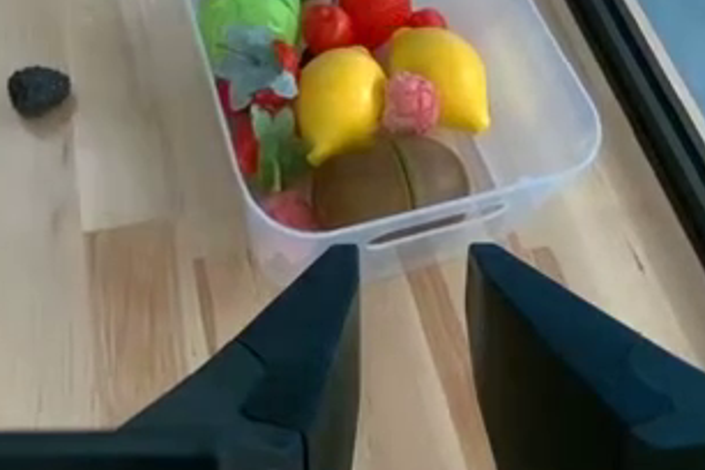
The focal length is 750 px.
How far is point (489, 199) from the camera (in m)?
0.285
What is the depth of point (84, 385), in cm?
28.9
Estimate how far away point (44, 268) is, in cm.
31.0
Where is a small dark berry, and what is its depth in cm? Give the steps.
Location: (35, 88)
Endpoints: (8, 92), (70, 92)
Size in pixels = 70 - 8 = 62 px
Real size ≈ 2.6 cm
Distance from the camera = focal length · real size / size in pixels = 750 · 2.6 / 62 = 31.5 cm
